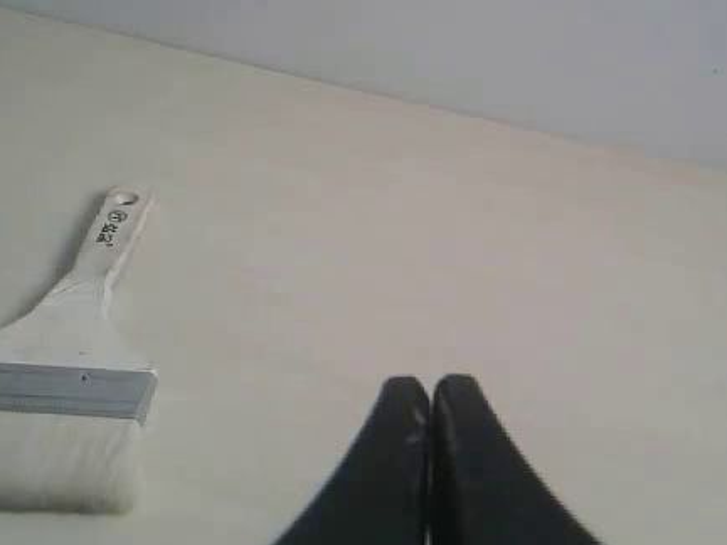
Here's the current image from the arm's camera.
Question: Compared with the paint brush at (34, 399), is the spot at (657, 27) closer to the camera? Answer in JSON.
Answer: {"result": false}

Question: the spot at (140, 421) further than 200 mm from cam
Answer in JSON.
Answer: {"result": true}

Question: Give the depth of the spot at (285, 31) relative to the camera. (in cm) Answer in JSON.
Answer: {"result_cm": 67.9}

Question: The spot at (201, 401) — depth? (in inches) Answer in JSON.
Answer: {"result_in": 15.3}

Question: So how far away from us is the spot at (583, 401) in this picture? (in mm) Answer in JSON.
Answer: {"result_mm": 414}

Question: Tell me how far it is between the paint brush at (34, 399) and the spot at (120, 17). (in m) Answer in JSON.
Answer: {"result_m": 0.445}

